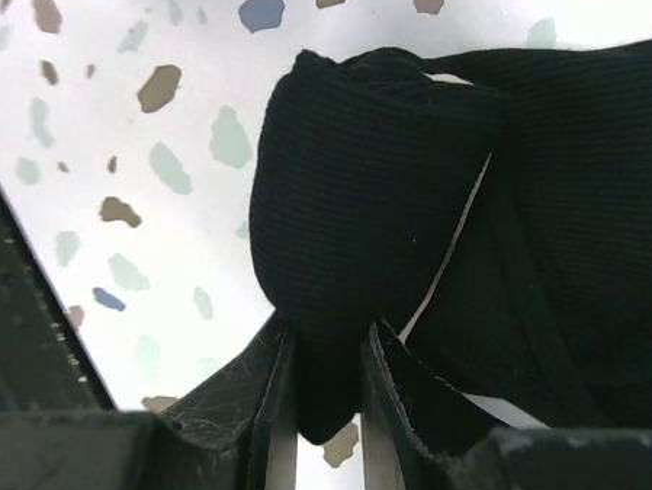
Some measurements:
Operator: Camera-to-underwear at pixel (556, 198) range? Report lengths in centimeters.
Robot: About 13.6 centimetres
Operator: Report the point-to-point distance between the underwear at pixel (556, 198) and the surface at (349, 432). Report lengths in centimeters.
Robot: About 9.5 centimetres
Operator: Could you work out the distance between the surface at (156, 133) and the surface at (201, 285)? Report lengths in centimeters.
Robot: About 5.4 centimetres
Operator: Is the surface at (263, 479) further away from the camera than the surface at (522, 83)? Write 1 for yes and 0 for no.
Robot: 0
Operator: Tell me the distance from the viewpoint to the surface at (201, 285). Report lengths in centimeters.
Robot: About 19.6 centimetres
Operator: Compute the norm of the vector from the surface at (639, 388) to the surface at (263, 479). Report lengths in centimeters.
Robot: About 10.5 centimetres
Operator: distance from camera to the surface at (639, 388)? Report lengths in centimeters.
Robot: About 13.3 centimetres
